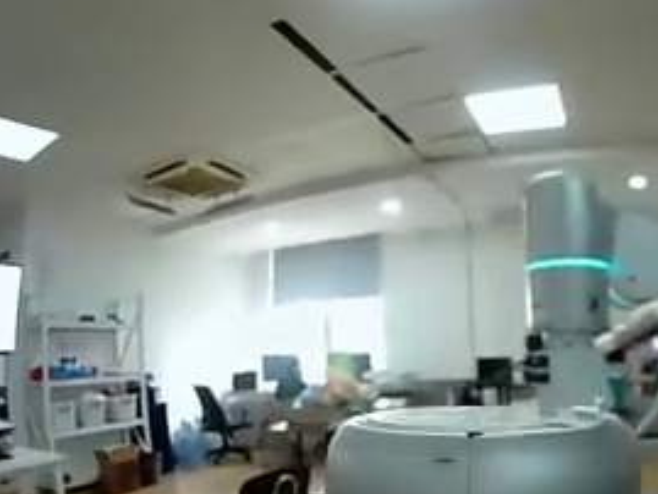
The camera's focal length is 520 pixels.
farthest of point [446, 89] and point [238, 228] ... Point [238, 228]
farthest of point [72, 311] and point [226, 69] ... Point [72, 311]
farthest of point [211, 169] and point [566, 99] ... Point [211, 169]
sensor-to-point [510, 57] distance ... 2.7 m
